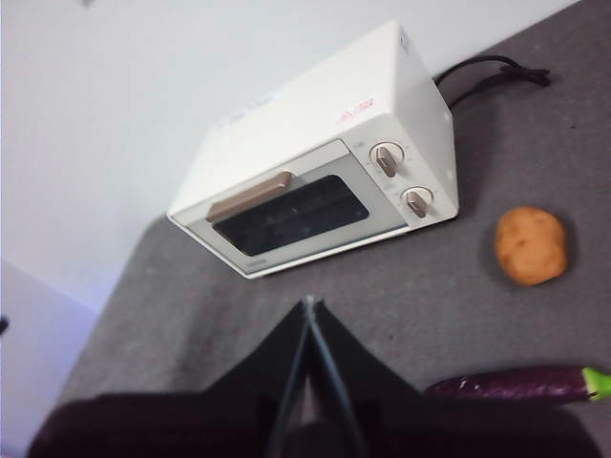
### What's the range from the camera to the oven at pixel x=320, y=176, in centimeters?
~51.4 centimeters

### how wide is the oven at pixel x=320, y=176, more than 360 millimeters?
no

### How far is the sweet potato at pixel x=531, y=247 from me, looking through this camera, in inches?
~16.6 inches

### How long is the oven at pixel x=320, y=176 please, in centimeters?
~41.3 centimeters

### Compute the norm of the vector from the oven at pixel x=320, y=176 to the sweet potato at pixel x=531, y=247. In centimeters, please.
~23.8 centimeters

